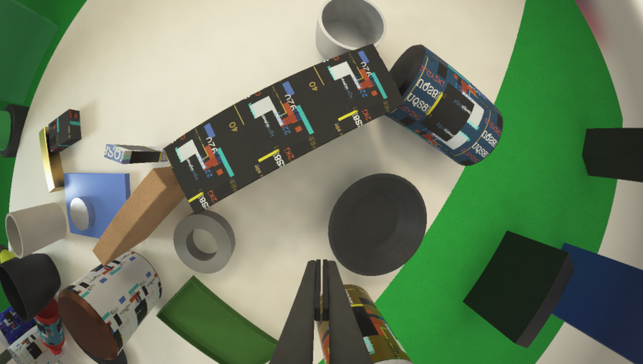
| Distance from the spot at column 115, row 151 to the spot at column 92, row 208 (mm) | 135 |
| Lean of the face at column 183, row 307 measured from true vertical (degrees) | 90 |
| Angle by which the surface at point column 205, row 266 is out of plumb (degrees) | 90 |
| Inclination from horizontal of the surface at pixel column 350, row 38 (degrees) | 0 |
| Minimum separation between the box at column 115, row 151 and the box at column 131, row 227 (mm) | 22 |
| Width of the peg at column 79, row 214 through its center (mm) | 38 |
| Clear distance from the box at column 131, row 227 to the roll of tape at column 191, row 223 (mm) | 16 |
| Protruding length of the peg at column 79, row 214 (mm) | 12 |
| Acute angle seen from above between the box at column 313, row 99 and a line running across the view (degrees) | 27 |
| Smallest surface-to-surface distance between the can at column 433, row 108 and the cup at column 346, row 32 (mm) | 25 |
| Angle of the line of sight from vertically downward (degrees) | 10 |
